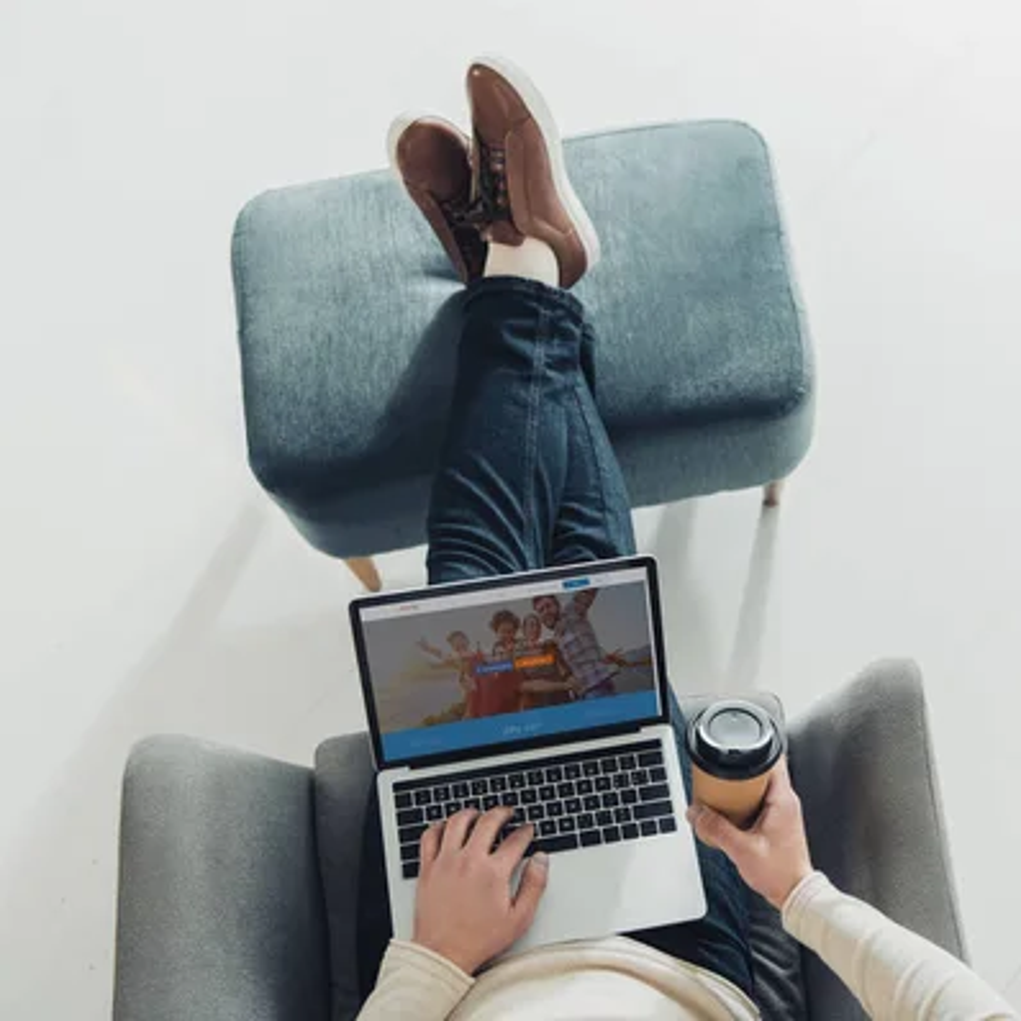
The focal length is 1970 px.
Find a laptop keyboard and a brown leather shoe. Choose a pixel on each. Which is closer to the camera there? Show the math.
Laptop keyboard: at (550, 799), depth ≈ 195.2 cm
Brown leather shoe: at (524, 170), depth ≈ 221.8 cm
Compare the depths: 195.2 < 221.8
Closer to the camera: laptop keyboard
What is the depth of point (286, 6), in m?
2.885
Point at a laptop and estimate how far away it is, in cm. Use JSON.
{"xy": [534, 737], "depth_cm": 195.6}
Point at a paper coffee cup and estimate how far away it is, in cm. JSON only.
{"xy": [734, 758], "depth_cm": 169.2}
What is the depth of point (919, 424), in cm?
265.5
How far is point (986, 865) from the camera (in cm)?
241.9
